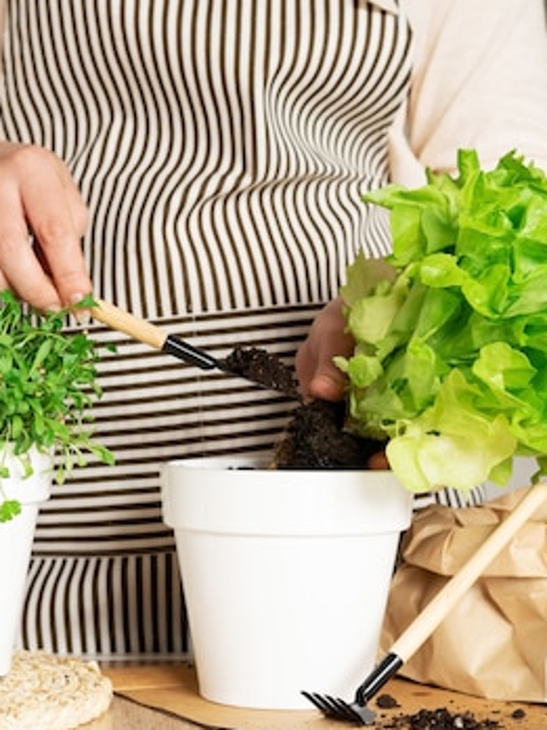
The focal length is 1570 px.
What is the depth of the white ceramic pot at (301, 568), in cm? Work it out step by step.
Edges: (162, 516), (413, 516)
Actual span ≈ 14.4 cm
Span in the image = 413 - 162 = 251 px
Distance = focal length * actual span / span in the image = 1570 * 14.4 / 251 = 90.1 cm
